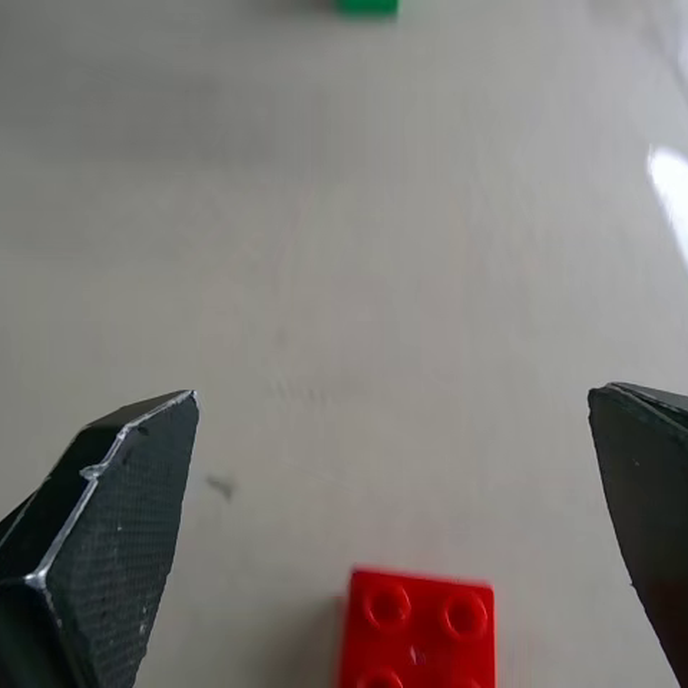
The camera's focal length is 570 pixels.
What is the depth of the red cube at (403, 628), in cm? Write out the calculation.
Real size ≈ 3.1 cm
Opposite edges: (344, 628), (495, 628)
Size in pixels = 495 − 344 = 151 px
Depth = focal length × real size / size in pixels = 570 × 3.1 / 151 = 11.7 cm
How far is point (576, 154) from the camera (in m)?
0.250
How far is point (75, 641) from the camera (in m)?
0.060
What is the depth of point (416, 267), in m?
0.207
